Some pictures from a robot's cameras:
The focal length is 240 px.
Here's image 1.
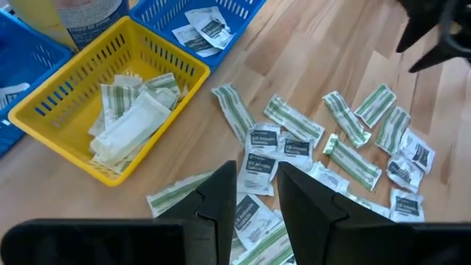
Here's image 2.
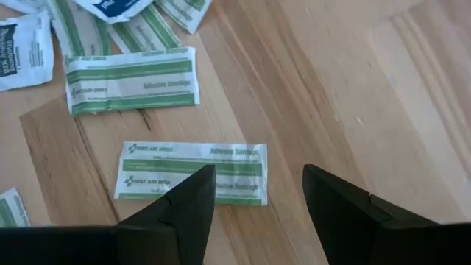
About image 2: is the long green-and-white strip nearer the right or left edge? left
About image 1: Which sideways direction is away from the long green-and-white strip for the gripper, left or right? left
